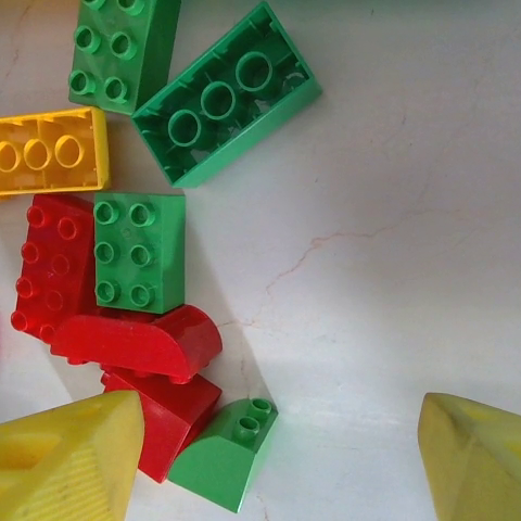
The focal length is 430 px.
In the camera view, which side of the red hollow lego at (54, 287), left or right, faces toward the gripper?
1: right
2: left
1: right
To bring the green lego at (252, 80) toward the red hollow lego at (54, 287), should the gripper drag it leftward in the image?
1: no
2: yes
2: yes
Discarding the one that sits higher in the picture, which of the red hollow lego at (54, 287) or the green lego at (252, 80) is kept?
1: the red hollow lego
2: the green lego
1: the red hollow lego
